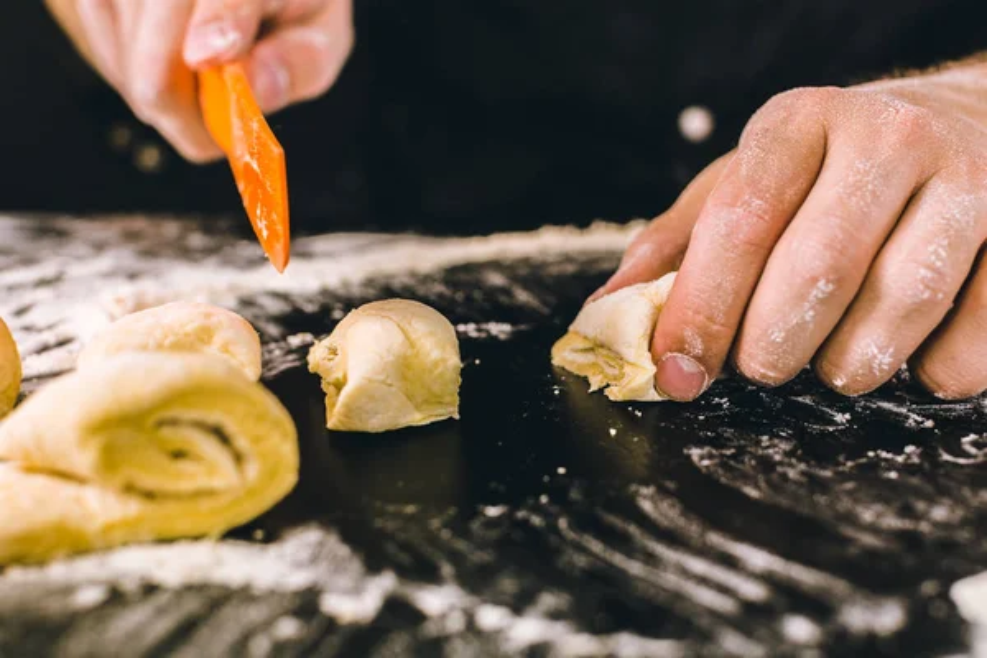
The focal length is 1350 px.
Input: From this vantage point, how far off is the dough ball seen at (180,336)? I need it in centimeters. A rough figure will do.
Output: The camera sees the dough ball seen at (180,336) at a depth of 38cm.
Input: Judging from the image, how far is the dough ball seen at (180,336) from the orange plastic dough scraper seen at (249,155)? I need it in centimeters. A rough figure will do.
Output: The estimated distance from the orange plastic dough scraper seen at (249,155) to the dough ball seen at (180,336) is 7cm.
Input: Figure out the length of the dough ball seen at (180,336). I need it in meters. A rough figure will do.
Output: Measured along its longest side, the dough ball seen at (180,336) is about 0.05m.
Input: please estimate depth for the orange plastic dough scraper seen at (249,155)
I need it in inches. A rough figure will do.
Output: Measured from the camera, the orange plastic dough scraper seen at (249,155) is 16in away.
